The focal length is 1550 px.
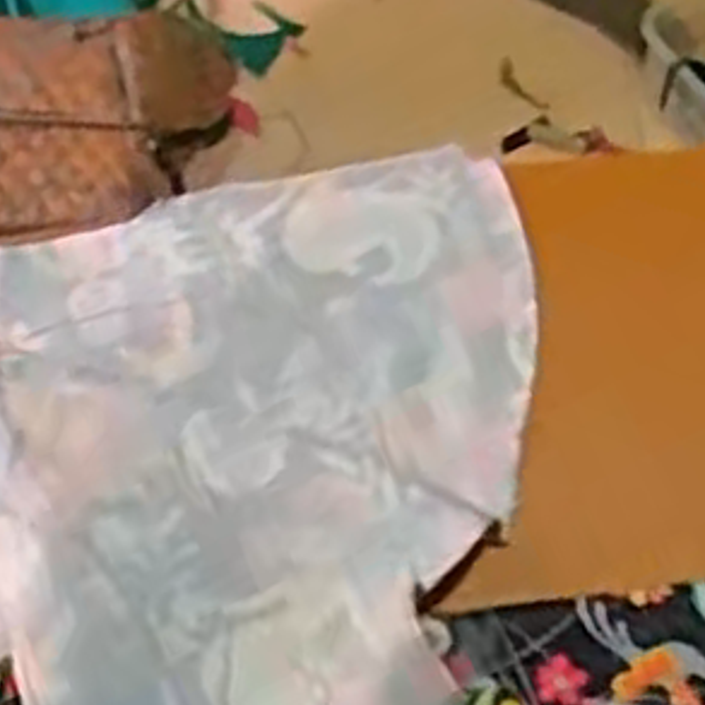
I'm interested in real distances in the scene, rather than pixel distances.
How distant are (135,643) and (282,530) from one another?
46mm

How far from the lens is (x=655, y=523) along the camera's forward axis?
1.685 feet

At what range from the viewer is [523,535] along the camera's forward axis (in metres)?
0.512

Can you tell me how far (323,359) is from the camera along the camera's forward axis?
44.3 cm

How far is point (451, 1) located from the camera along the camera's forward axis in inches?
51.78

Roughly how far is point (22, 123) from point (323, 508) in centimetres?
66.7

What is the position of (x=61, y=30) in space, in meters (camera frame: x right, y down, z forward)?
(-0.197, -0.217, 1.024)

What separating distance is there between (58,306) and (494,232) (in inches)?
5.17

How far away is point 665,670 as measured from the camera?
15.91 inches

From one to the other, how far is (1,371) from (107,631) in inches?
2.91

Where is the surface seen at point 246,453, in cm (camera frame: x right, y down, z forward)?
(-2.7, 2.6, 40.4)

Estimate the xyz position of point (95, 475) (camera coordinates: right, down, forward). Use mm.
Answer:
(-66, 31, 399)

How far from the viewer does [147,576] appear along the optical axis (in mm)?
401

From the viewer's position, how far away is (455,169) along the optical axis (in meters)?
0.469

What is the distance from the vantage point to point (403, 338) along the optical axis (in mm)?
447

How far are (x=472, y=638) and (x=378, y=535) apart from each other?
35 mm

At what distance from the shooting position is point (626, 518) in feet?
1.683

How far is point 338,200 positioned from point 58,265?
0.086 meters
